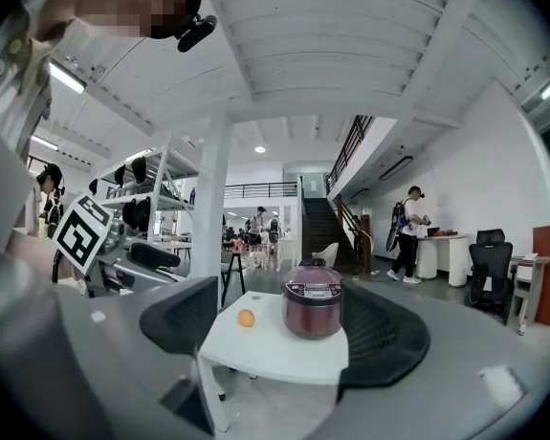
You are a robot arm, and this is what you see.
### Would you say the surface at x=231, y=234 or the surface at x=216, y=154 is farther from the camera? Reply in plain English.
From the camera's viewpoint, the farther of the surface at x=231, y=234 and the surface at x=216, y=154 is the surface at x=231, y=234.

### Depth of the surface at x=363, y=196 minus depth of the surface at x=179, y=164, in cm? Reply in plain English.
In this image, the surface at x=363, y=196 is behind the surface at x=179, y=164 by roughly 333 centimeters.

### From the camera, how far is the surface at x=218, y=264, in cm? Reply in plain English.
The surface at x=218, y=264 has a depth from the camera of 146 centimeters.

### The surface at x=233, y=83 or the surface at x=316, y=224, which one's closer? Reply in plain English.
Comparing how far the surface at x=316, y=224 and the surface at x=233, y=83 are from the camera, the nearer is the surface at x=233, y=83.

